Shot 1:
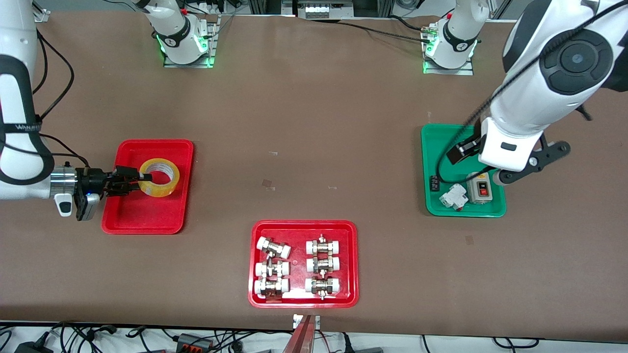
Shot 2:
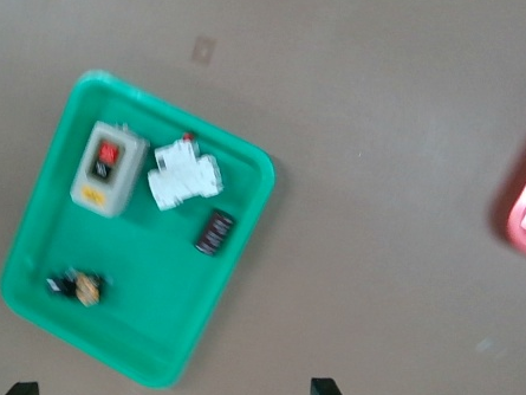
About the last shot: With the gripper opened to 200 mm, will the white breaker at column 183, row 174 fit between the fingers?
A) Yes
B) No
A) Yes
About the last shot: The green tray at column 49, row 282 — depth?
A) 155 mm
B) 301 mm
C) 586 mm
C) 586 mm
